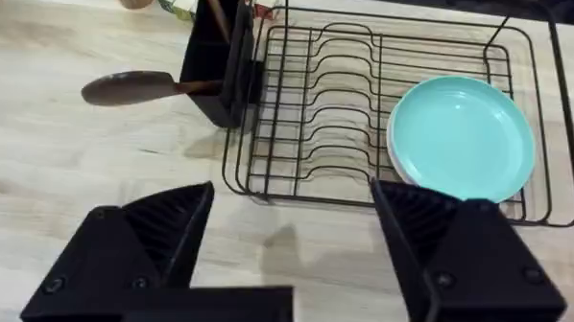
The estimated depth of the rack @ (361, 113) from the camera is 51.8 centimeters.
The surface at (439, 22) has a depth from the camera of 56.8 centimeters.
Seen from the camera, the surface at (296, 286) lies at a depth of 44.6 centimeters.
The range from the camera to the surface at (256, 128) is 50.9 centimeters.
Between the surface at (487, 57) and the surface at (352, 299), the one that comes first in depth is the surface at (352, 299).
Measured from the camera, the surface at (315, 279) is 44.8 centimeters away.
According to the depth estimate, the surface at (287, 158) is 49.3 centimeters from the camera.
